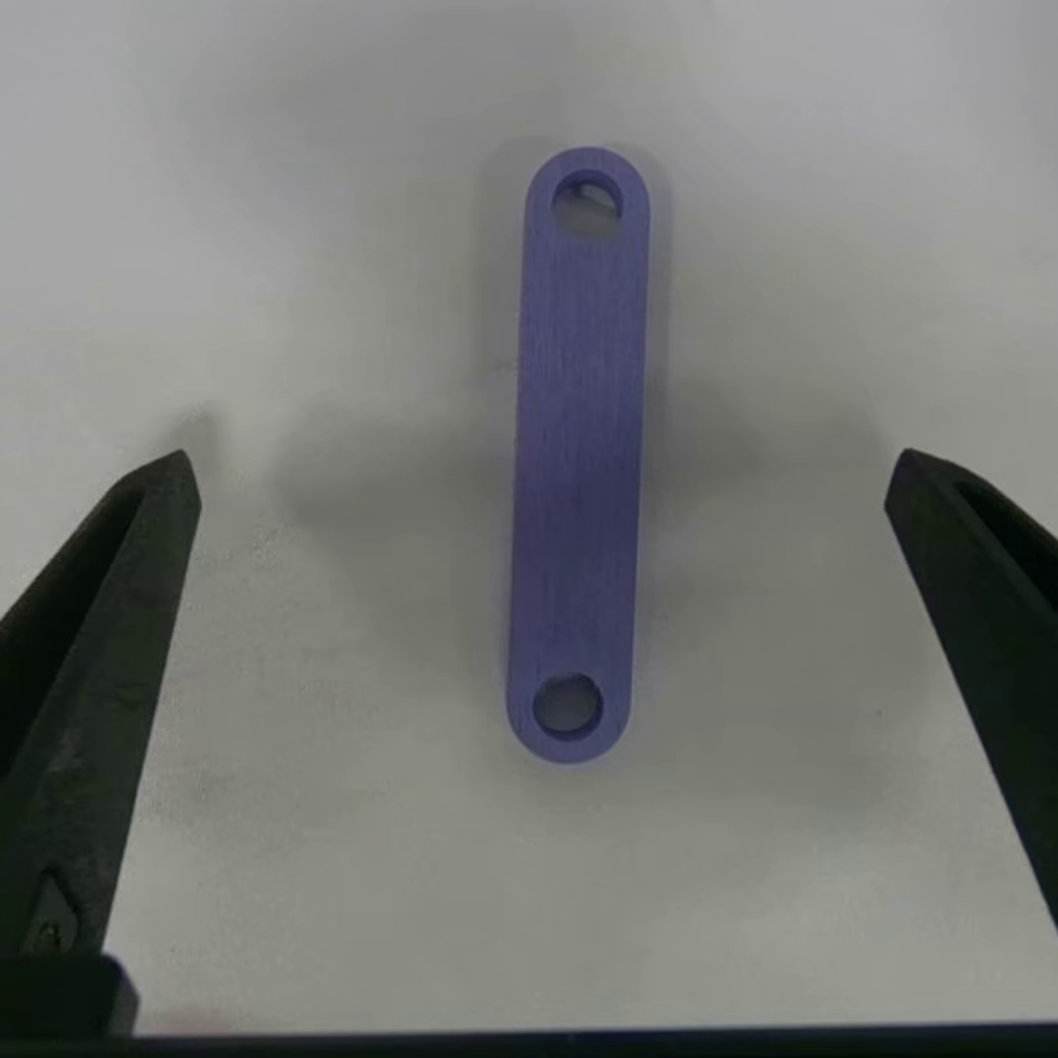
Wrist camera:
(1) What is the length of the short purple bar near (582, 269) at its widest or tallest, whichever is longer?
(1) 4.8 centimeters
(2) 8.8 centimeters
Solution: 2
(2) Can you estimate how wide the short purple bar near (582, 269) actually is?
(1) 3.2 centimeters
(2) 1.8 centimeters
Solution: 2
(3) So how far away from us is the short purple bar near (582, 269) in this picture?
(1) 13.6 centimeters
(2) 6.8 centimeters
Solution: 1
